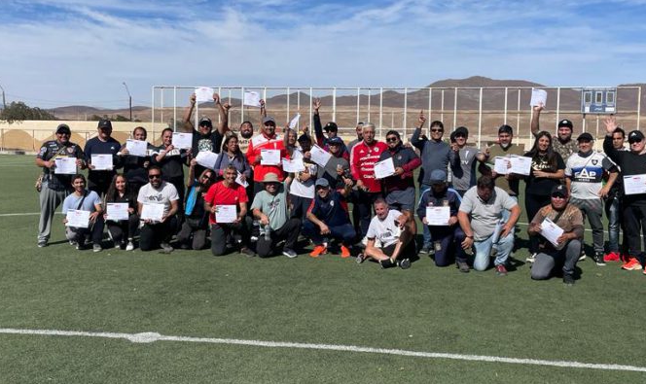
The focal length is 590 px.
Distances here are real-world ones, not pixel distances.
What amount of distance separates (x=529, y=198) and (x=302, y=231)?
3628 millimetres

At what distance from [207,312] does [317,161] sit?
430 cm

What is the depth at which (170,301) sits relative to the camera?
21.9ft

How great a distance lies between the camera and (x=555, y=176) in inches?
345

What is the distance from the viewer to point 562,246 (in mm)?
7808

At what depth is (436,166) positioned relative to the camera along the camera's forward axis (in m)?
9.30

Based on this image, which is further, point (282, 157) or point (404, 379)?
point (282, 157)

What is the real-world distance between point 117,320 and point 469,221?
5001 mm

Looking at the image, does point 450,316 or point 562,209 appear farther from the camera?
point 562,209

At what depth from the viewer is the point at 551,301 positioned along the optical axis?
6.86 meters

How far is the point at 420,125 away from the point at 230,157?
332 centimetres

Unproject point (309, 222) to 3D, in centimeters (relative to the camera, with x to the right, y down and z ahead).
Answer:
(-21, 49, 949)

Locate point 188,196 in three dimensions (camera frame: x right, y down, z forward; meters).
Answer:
(-2.29, 0.08, 9.95)

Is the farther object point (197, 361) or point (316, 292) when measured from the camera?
point (316, 292)

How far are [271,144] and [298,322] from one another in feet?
15.3

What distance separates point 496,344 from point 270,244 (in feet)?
14.5

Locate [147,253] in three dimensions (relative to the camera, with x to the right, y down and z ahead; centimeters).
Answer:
(-277, 97, 925)

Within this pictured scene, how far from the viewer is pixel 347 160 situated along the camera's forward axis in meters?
9.88

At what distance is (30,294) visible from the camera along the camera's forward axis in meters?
6.87

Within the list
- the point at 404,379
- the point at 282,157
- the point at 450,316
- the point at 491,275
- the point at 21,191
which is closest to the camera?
the point at 404,379

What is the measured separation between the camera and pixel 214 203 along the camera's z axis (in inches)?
370

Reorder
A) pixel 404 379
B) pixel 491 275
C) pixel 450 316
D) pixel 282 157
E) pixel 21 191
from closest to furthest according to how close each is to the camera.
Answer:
pixel 404 379
pixel 450 316
pixel 491 275
pixel 282 157
pixel 21 191

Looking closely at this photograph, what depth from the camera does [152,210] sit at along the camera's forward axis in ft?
30.4
